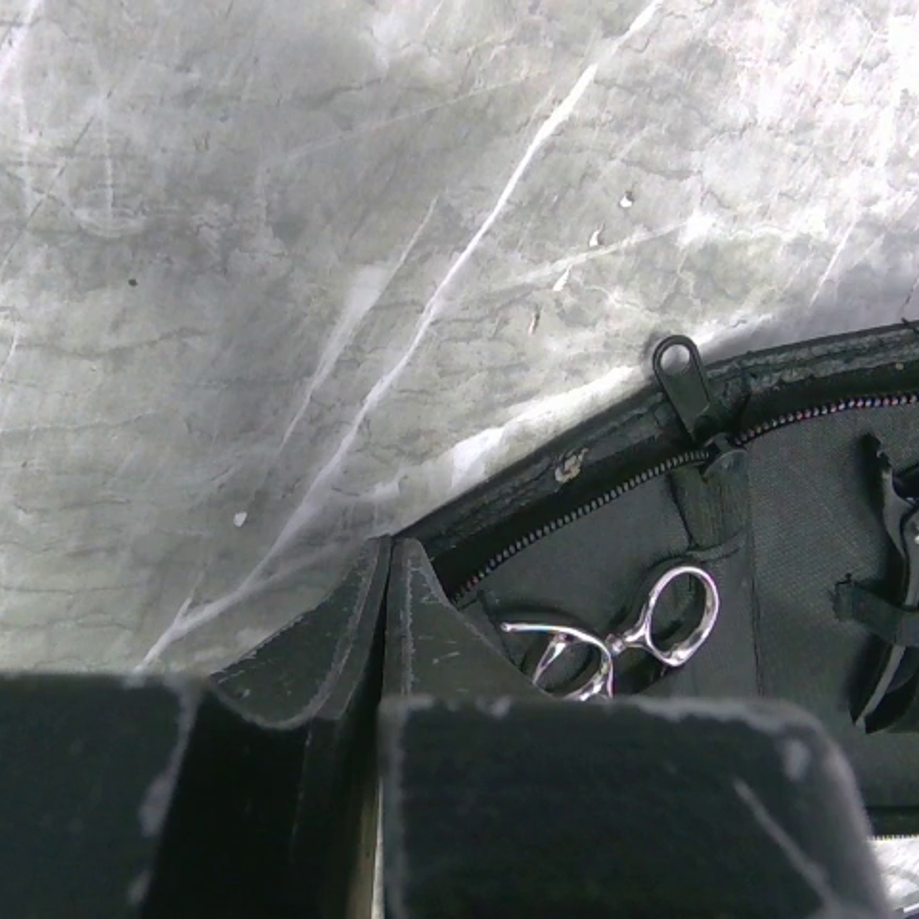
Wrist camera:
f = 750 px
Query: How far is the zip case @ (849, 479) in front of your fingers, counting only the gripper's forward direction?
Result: 3.6 cm
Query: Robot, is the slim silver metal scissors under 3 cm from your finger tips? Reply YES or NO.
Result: NO
